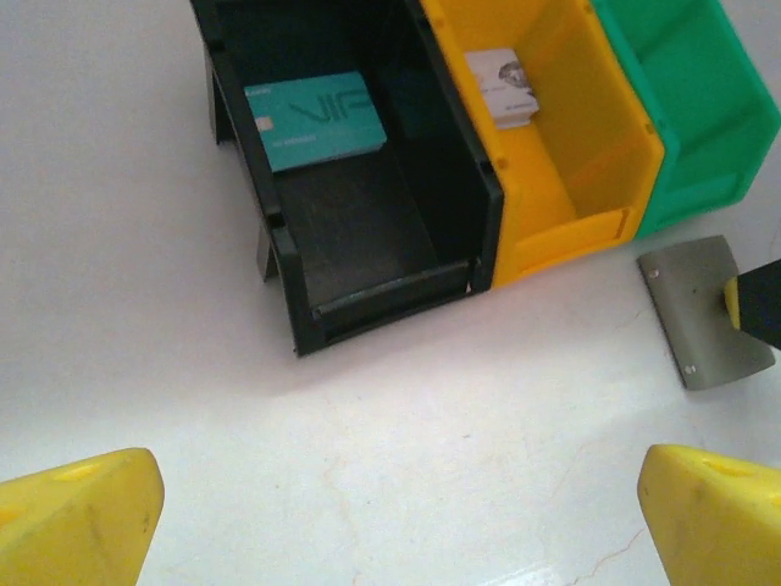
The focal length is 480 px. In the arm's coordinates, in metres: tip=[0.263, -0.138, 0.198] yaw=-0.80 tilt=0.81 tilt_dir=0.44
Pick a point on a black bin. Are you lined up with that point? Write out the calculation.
Black bin: pixel (383, 235)
Going straight down, the gripper lands at: (292, 453)
Gap right in the image ≈ 0.048 m
Gap up in the image ≈ 0.129 m
Image right, in the arm's axes = (cos(yaw), sin(yaw)) = (cos(-0.80), sin(-0.80)) = (0.697, -0.717)
Image up, in the arm's axes = (-sin(yaw), cos(yaw)) = (0.717, 0.697)
Move = gap right * image right + gap up * image up = 0.048 * (0.697, -0.717) + 0.129 * (0.717, 0.697) = (0.126, 0.055) m
New position = tip + move = (0.263, -0.138) + (0.126, 0.055) = (0.389, -0.083) m
Length of the move = sqrt(0.126^2 + 0.055^2) = 0.137 m
Lined up (within 0.02 m)? 0.137 >= 0.02, so no
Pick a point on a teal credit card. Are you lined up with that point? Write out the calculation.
Teal credit card: pixel (315, 119)
Going straight down, the gripper lands at: (292, 453)
Gap right in the image ≈ 0.001 m
Gap up in the image ≈ 0.196 m
Image right, in the arm's axes = (cos(yaw), sin(yaw)) = (cos(-0.80), sin(-0.80)) = (0.697, -0.717)
Image up, in the arm's axes = (-sin(yaw), cos(yaw)) = (0.717, 0.697)
Move = gap right * image right + gap up * image up = 0.001 * (0.697, -0.717) + 0.196 * (0.717, 0.697) = (0.141, 0.136) m
New position = tip + move = (0.263, -0.138) + (0.141, 0.136) = (0.404, -0.002) m
Length of the move = sqrt(0.141^2 + 0.136^2) = 0.196 m
Lined up (within 0.02 m)? 0.196 >= 0.02, so no
